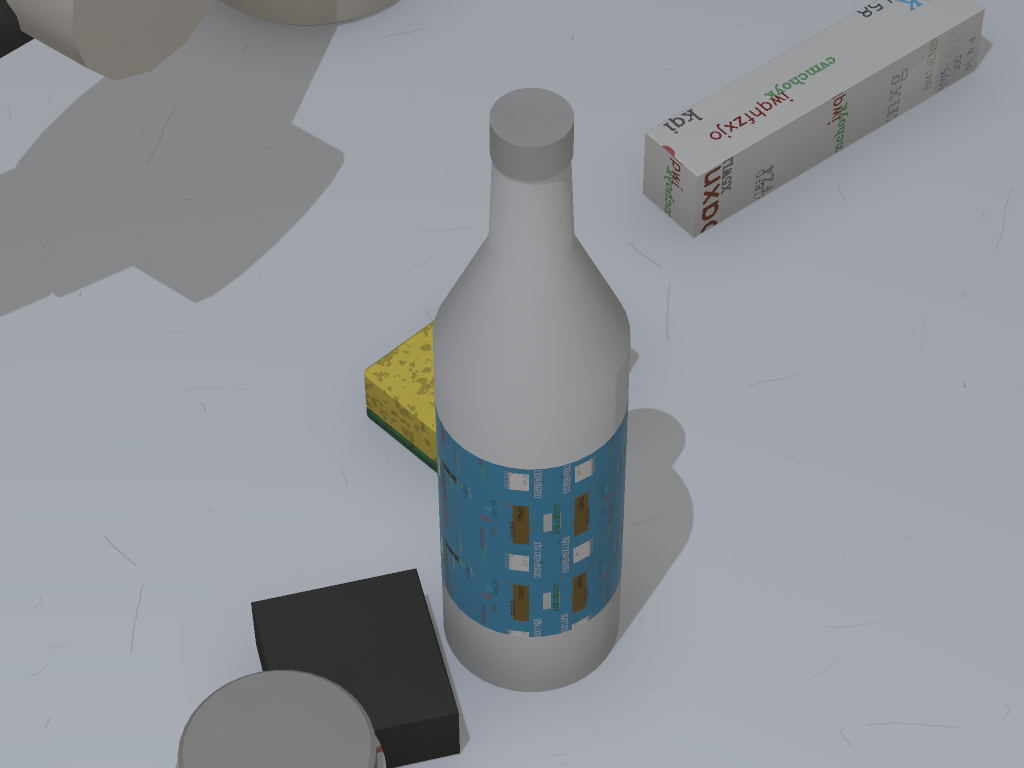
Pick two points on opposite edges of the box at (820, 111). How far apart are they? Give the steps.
True span ≈ 5.6 cm
Opposite edges: (785, 52), (842, 148)
Span in pixels = √((842 − 785)² + (148 − 52)²) = 112 px
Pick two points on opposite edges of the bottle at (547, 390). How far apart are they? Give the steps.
True span ≈ 7.4 cm
Opposite edges: (435, 390), (628, 390)
Span in pixels = 628 − 435 = 193 px
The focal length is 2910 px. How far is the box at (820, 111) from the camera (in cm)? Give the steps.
Depth = focal length × true span ÷ span in pixels = 2910 × 5.6 ÷ 112 = 145.5 cm
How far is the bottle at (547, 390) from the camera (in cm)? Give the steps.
Depth = focal length × true span ÷ span in pixels = 2910 × 7.4 ÷ 193 = 111.6 cm
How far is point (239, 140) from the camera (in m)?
1.447
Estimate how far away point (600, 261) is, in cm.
139.3
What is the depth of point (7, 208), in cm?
141.7
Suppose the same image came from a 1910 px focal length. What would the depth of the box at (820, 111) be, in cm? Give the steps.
Depth = focal length × true span ÷ span in pixels = 1910 × 5.6 ÷ 112 = 95.5 cm
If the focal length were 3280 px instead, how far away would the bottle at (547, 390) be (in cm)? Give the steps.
Depth = focal length × true span ÷ span in pixels = 3280 × 7.4 ÷ 193 = 125.8 cm
